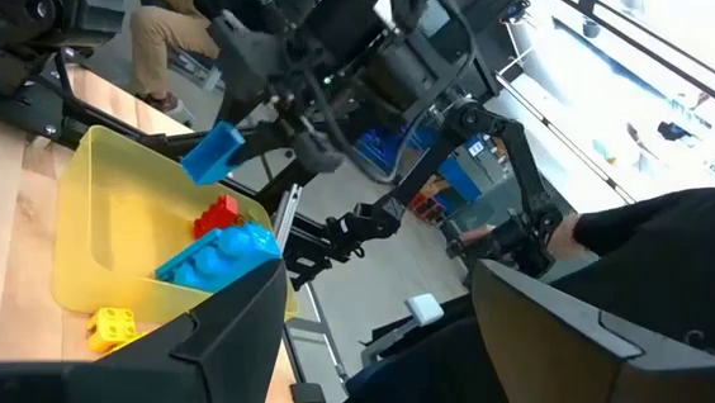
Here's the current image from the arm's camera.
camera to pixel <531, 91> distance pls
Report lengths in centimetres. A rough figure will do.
494
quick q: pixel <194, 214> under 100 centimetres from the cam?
yes
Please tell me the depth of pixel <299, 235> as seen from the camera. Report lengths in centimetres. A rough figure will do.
76
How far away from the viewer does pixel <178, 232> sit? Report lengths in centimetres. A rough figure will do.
51
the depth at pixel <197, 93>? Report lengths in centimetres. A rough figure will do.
279
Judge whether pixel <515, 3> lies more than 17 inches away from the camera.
yes
